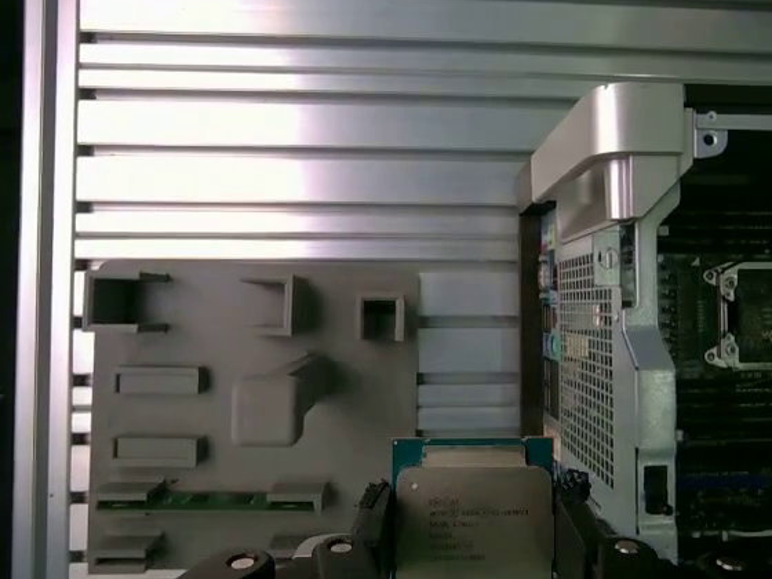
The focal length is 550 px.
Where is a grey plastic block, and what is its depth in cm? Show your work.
Pixel: (179, 381)
Endpoints: (115, 381), (206, 381)
Size in the image = 206 - 115 = 91 px
Physical size: about 5.9 cm
Distance from the camera = focal length * physical size / size in the image = 550 * 5.9 / 91 = 35.7 cm
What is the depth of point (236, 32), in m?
0.385
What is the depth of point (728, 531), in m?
0.308
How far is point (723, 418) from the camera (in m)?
0.377
